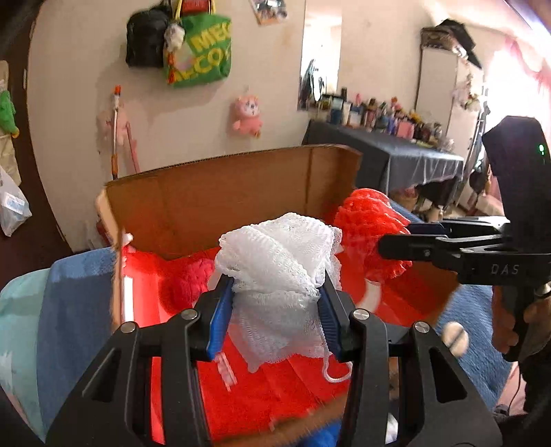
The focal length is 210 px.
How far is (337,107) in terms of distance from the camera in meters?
1.13

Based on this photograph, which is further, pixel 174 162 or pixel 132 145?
pixel 174 162

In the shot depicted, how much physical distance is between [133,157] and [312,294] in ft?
3.87

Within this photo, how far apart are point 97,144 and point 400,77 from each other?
226.3cm

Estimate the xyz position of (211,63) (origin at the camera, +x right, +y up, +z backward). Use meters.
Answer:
(-0.282, 0.709, -0.743)

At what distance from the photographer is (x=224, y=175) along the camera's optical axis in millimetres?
251

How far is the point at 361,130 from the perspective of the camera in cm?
113.3

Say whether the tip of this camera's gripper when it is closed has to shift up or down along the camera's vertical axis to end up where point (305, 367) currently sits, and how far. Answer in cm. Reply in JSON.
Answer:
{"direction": "down", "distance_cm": 11.2}

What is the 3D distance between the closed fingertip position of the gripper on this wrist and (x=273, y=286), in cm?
3.7

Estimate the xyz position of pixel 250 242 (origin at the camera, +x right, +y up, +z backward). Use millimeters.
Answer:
(-12, -12, -108)

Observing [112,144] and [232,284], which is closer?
[232,284]

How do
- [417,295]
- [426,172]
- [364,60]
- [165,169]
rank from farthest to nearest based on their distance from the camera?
[364,60] → [426,172] → [417,295] → [165,169]

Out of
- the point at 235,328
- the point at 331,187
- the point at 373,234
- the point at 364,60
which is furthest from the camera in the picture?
the point at 364,60

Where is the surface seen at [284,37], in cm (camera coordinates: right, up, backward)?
(6.2, 104.0, -88.4)

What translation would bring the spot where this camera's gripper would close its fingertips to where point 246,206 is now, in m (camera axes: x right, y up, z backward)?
(-0.037, 0.053, -0.162)

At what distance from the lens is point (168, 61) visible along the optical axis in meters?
0.65

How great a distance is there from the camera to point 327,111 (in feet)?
3.85

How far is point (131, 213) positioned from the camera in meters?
0.21

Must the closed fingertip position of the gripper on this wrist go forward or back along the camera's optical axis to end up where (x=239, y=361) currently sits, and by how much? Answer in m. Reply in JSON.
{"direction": "forward", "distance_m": 0.046}

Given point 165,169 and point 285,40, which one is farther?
point 285,40

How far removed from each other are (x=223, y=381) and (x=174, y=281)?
0.13 metres

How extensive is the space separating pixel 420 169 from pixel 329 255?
1145 mm

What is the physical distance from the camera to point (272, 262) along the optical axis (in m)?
0.10

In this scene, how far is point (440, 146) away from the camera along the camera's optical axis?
1.15 meters

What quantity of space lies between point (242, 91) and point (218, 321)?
119.9 centimetres

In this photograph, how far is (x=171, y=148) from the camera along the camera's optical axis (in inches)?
40.22

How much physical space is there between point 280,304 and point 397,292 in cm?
24.4
